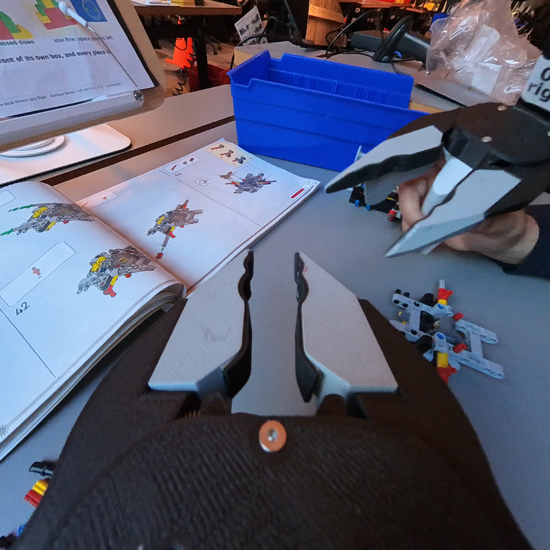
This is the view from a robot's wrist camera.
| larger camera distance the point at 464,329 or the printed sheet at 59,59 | The printed sheet at 59,59 |
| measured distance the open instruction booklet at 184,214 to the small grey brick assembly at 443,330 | 28 cm |
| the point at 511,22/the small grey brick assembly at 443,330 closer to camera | The small grey brick assembly at 443,330 |
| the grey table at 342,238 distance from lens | 28 cm |
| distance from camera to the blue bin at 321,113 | 32 cm |
